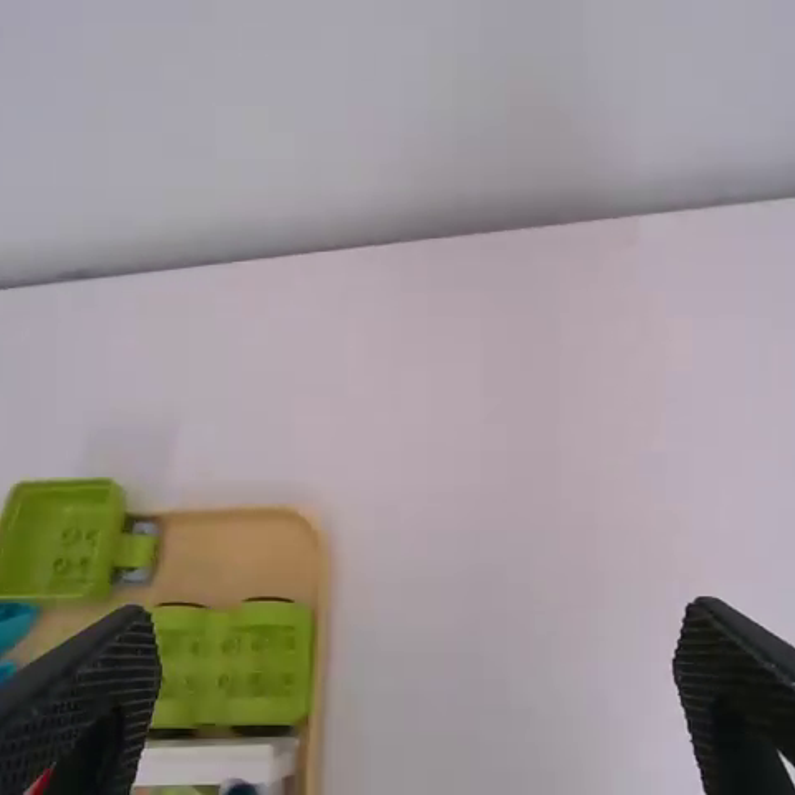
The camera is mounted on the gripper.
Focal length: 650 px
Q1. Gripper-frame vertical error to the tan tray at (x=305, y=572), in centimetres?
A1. 16.3 cm down

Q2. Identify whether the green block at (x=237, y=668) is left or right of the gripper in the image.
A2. left

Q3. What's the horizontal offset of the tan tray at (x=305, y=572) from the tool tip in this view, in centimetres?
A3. 6.0 cm to the left

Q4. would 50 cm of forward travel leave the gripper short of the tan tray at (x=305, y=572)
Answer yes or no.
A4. no

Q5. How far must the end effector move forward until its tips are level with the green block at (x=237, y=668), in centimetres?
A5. 15.4 cm

